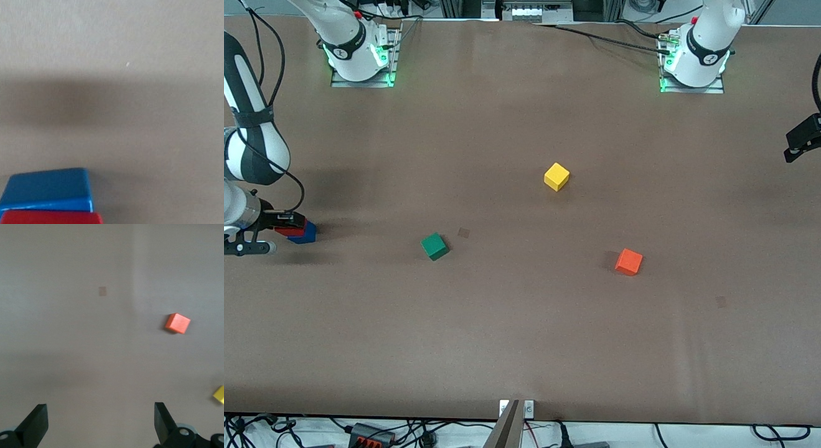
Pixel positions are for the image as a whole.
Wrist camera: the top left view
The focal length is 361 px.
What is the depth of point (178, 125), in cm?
22.4
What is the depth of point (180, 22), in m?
0.207
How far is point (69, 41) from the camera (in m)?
0.208
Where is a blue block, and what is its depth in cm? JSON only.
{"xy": [46, 192], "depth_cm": 19.5}
